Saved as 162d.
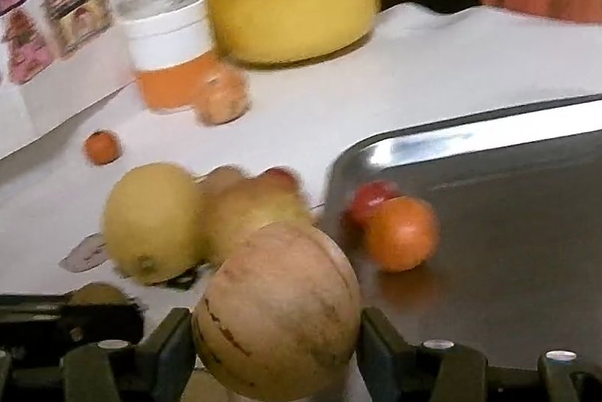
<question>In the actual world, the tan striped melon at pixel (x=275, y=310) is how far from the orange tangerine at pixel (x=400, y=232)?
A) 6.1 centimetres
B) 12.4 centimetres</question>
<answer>B</answer>
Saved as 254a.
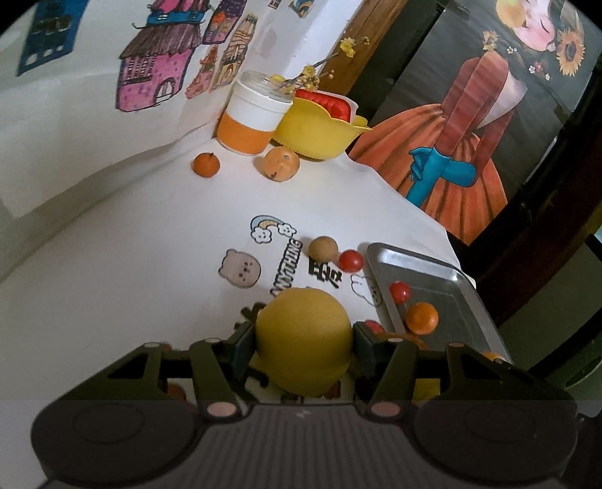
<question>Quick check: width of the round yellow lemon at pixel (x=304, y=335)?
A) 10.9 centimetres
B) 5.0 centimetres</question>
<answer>B</answer>
